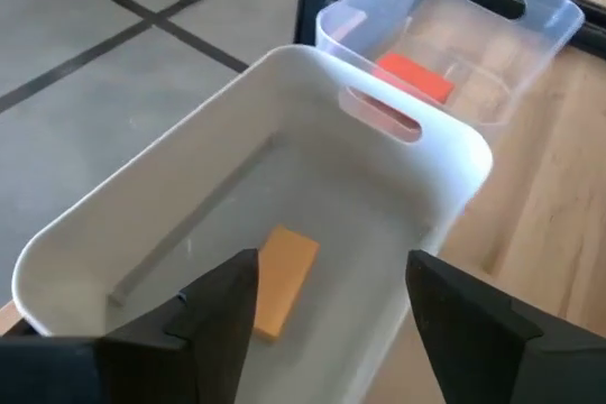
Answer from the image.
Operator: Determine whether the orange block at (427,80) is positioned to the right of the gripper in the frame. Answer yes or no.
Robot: Yes
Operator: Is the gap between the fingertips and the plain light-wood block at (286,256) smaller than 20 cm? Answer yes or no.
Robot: Yes
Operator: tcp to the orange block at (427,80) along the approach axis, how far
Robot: I'd say 21.2 cm.
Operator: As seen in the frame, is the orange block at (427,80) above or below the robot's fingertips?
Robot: The orange block at (427,80) appears above the robot's fingertips in the frame.
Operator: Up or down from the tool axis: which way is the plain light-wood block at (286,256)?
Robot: It's down in the gripper's frame.
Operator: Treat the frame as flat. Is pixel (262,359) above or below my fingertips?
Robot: In the frame, pixel (262,359) is below the fingertips.
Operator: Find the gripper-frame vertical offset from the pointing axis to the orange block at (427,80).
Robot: Go 5.1 cm up.
